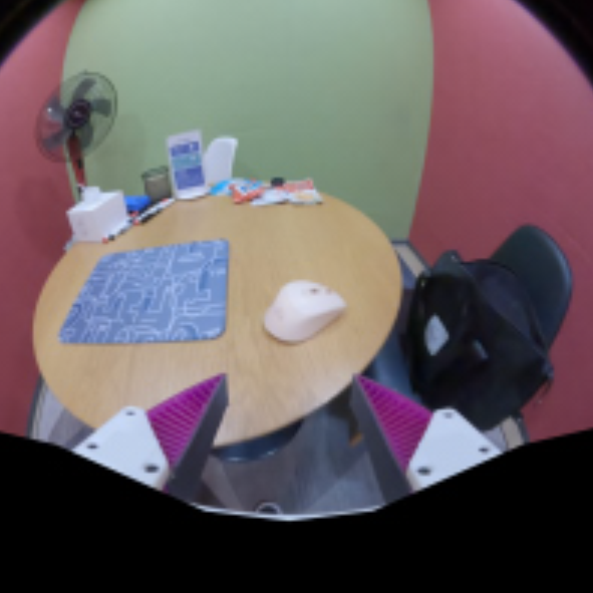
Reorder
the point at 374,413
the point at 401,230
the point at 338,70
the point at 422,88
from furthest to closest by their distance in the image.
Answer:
1. the point at 401,230
2. the point at 422,88
3. the point at 338,70
4. the point at 374,413

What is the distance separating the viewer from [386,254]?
0.49 m

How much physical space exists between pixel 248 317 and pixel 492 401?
459 millimetres

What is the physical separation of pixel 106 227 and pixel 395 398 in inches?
27.46

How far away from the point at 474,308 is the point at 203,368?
46.5 cm

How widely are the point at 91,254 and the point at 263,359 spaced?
0.51m

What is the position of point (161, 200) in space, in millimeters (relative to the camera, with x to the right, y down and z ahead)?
(-402, -282, 670)

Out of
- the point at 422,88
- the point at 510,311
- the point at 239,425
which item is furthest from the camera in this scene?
the point at 422,88

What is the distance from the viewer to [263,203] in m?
0.64

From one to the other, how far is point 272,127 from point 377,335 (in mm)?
1351

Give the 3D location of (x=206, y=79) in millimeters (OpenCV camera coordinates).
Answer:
(-472, -1137, 965)

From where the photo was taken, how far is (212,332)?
1.102 ft

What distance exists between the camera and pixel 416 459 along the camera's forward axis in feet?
0.23

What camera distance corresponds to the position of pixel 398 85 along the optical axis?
108.8 centimetres

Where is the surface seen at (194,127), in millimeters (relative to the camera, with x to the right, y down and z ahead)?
(-562, -924, 1153)

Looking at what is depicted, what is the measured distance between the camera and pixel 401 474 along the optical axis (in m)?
0.07

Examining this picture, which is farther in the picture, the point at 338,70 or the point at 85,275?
the point at 338,70

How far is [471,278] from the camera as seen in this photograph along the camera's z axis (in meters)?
0.44

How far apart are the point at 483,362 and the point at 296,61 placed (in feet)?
5.00

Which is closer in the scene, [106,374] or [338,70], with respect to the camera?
[106,374]

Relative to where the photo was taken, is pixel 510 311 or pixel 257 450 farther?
pixel 257 450

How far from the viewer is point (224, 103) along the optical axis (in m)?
1.09

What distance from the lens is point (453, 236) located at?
4.564 ft
